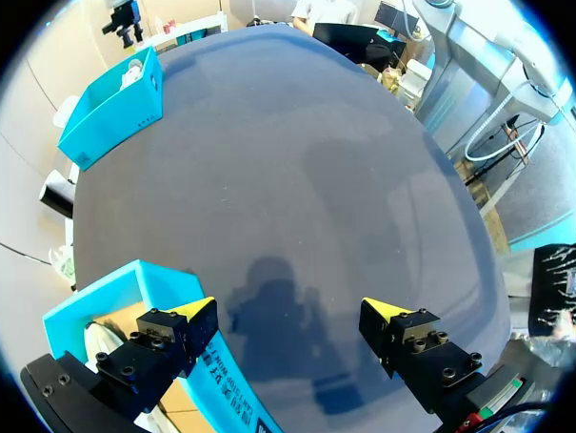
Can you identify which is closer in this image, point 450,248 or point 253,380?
point 253,380

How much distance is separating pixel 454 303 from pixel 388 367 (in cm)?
37.3

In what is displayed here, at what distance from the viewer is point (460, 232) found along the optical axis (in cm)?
32.7

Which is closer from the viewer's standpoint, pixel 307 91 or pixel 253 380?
pixel 253 380

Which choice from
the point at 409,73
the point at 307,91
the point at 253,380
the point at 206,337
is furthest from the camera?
the point at 409,73

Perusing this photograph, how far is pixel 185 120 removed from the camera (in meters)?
0.395

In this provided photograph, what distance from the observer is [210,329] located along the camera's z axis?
0.096 metres

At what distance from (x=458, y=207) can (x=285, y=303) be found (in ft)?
1.447

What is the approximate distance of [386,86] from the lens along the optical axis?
165.2 cm

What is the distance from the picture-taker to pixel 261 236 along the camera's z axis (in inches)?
12.06

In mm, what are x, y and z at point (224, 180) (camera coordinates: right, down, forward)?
(-112, -63, 338)

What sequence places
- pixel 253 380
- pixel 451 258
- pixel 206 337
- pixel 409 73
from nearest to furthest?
1. pixel 206 337
2. pixel 253 380
3. pixel 451 258
4. pixel 409 73

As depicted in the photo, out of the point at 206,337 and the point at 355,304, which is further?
the point at 355,304

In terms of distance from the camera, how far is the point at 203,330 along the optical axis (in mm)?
87

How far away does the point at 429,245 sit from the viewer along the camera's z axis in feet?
1.028

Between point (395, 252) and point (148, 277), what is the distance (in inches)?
13.85

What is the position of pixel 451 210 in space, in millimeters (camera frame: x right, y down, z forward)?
(370, -19, 345)

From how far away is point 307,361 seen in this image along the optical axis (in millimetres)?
240

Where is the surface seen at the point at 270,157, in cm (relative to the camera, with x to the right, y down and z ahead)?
(-3.2, -10.8, 36.0)

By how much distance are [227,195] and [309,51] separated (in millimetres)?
639

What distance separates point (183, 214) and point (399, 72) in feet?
8.641

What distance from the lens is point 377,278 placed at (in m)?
0.290

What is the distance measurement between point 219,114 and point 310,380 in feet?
1.782
